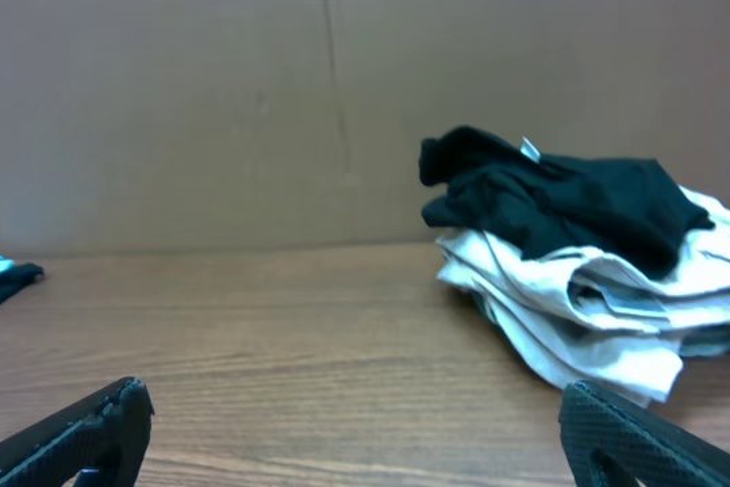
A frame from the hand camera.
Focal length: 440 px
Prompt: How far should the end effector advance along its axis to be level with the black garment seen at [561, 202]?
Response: 25.2 cm.

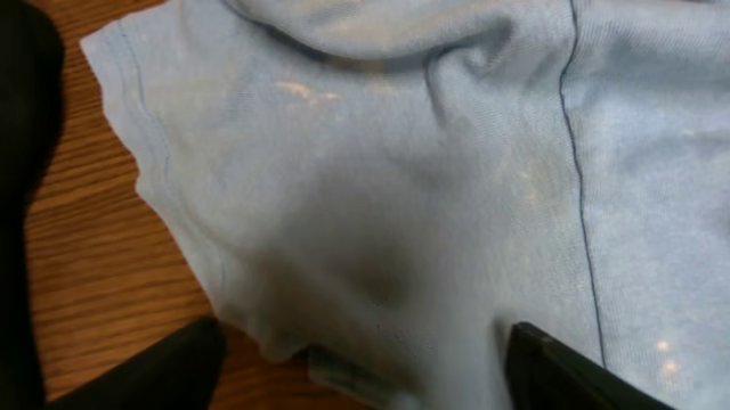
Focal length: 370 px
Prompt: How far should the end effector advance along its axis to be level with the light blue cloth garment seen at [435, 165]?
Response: 4.1 cm.

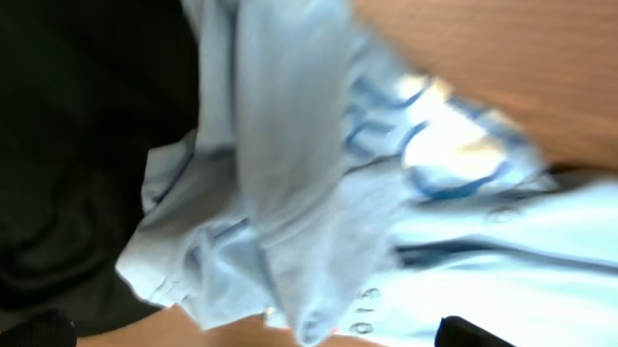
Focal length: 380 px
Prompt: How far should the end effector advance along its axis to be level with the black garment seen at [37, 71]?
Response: 13.7 cm.

